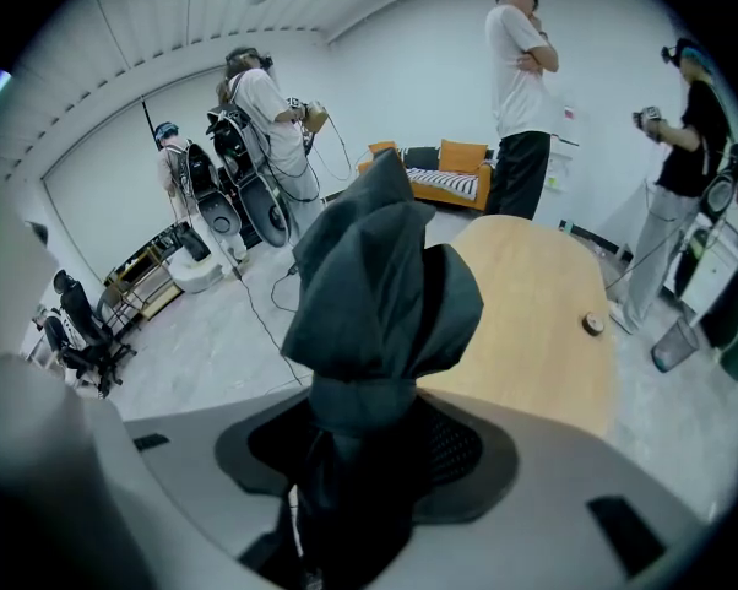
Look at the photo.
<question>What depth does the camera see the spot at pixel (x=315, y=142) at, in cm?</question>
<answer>227.8cm</answer>
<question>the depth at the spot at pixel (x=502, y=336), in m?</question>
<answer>0.309m</answer>
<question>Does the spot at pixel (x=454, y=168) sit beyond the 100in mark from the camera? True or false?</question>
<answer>false</answer>
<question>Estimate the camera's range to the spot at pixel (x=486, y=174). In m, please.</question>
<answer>1.236m</answer>
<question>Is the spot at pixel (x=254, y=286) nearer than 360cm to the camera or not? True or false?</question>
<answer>true</answer>
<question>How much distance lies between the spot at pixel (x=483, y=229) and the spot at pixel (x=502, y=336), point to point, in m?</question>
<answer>0.455m</answer>
